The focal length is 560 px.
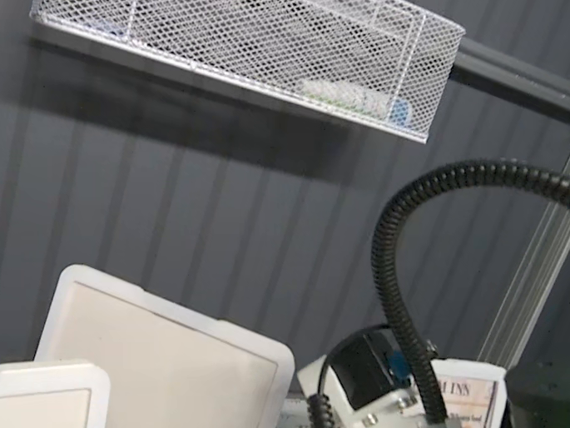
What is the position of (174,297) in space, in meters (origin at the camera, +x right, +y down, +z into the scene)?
(-0.138, 0.096, 0.663)

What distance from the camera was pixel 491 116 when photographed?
2.631ft

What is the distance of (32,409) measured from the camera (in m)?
0.230

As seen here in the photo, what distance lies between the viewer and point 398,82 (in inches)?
21.85

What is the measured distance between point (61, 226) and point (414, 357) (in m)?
0.422

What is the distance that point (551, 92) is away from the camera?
809 mm

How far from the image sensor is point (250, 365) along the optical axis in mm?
364

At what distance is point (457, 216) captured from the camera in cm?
83.7

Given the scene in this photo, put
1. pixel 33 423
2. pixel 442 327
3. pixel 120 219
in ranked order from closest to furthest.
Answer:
pixel 33 423, pixel 120 219, pixel 442 327

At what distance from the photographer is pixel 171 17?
0.433 metres

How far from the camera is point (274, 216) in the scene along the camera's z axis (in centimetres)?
69.6

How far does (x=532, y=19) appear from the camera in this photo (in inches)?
30.61

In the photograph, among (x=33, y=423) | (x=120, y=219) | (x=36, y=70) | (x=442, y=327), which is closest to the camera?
(x=33, y=423)

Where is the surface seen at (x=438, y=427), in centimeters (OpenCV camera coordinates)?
(7.1, 9.8, 28.9)

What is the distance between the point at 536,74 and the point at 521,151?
10.9cm

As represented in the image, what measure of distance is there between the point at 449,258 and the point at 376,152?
21.4 cm

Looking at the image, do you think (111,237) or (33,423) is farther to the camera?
(111,237)

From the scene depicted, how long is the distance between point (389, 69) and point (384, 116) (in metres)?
0.041

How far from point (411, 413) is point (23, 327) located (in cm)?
45.3

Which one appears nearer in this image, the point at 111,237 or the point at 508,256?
the point at 111,237

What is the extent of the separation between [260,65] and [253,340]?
0.230 metres

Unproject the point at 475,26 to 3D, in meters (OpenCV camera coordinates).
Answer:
(0.220, -0.212, 0.740)

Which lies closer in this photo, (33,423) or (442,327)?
(33,423)
